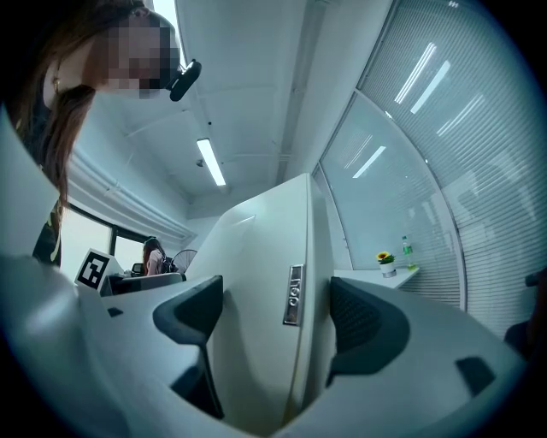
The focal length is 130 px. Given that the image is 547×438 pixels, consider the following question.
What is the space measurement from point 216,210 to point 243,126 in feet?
7.60

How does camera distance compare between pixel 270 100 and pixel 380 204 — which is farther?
pixel 270 100

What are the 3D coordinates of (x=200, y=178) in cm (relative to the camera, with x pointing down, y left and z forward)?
(-95.0, 188.0, 293.0)

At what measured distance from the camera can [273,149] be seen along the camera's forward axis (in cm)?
259.3

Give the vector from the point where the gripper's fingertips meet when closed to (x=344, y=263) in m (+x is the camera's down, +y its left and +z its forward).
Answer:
(0.527, -0.857, 1.327)

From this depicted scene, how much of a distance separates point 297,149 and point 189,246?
350.6cm

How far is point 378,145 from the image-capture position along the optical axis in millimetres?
792

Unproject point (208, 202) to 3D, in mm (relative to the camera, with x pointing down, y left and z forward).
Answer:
(-404, 1944, 3553)

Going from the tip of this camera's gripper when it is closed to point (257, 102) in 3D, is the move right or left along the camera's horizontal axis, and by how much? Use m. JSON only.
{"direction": "left", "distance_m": 0.271}

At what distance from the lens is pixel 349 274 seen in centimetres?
111.4

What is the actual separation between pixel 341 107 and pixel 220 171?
6.838 ft

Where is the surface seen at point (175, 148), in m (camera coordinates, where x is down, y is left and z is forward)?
(-1.288, 1.892, 1.936)

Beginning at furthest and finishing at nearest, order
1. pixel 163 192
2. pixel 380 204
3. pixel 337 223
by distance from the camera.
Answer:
pixel 163 192
pixel 337 223
pixel 380 204

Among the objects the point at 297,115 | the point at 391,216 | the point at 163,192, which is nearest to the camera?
the point at 391,216

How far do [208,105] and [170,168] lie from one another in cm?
164.4

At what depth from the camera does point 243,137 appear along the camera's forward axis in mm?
2278

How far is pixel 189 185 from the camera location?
9.980 ft

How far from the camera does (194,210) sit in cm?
341.4

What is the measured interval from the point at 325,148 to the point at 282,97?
1073mm

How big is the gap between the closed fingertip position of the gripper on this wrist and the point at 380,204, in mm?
1176

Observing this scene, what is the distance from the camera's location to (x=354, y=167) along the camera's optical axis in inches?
44.11

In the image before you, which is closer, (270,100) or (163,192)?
(270,100)

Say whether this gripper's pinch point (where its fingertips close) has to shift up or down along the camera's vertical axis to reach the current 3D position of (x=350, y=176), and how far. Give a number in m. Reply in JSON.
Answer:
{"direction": "up", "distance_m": 0.461}

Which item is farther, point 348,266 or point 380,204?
point 348,266

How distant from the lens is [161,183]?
7.298 feet

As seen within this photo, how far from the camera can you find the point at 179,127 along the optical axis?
5.252 ft

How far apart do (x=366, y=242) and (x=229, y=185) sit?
359.1 centimetres
